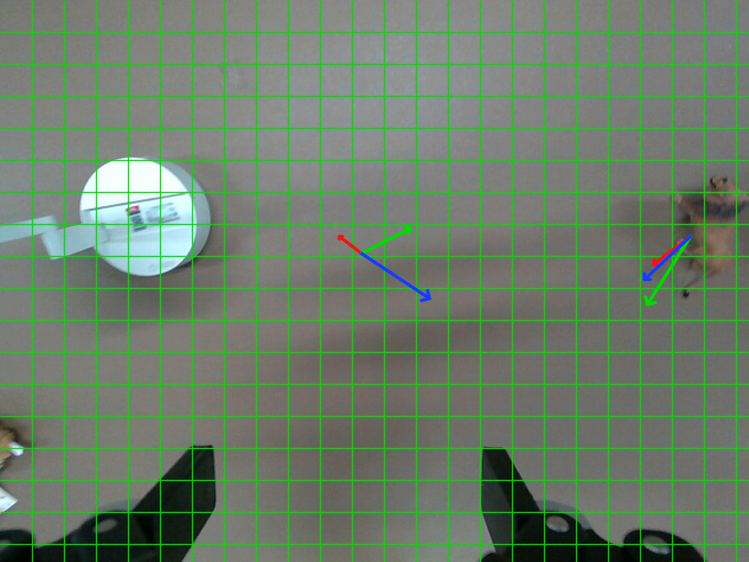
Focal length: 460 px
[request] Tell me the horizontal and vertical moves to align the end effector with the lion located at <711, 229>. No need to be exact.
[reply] I'd say 13 inches to the right and 4 inches up.
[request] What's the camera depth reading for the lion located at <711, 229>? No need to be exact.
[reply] It's about 17 inches away.
